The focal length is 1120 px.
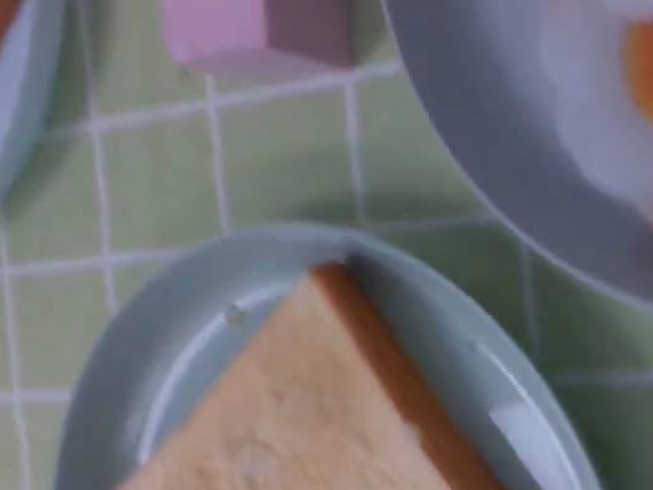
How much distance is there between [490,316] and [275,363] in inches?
2.64

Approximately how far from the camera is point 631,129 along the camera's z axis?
25.0cm

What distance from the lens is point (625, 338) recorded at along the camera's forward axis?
256 mm

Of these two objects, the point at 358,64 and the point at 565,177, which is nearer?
the point at 565,177

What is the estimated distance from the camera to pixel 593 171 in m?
0.256

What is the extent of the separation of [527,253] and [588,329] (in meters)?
0.025

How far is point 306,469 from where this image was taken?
28.9 centimetres

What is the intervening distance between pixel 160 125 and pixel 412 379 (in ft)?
0.395

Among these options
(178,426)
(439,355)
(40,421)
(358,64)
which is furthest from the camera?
(40,421)

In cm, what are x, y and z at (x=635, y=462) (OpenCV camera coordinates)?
(7.2, 5.1, 25.4)

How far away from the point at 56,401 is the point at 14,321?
0.105 ft

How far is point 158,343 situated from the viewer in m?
0.337

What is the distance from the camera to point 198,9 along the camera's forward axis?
0.292m

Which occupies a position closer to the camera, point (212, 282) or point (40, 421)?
point (212, 282)

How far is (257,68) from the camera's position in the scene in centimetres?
30.2

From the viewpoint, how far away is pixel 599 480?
0.242 metres

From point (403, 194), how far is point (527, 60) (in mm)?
49

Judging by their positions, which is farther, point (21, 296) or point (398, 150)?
point (21, 296)

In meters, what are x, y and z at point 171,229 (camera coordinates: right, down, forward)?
(-0.046, -0.004, 0.345)

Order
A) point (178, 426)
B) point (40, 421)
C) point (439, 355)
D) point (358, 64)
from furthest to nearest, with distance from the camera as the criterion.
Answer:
1. point (40, 421)
2. point (178, 426)
3. point (358, 64)
4. point (439, 355)

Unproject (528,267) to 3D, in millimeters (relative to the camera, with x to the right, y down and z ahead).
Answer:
(49, 5, 272)

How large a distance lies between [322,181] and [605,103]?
8.8 cm

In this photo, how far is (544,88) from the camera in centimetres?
26.6
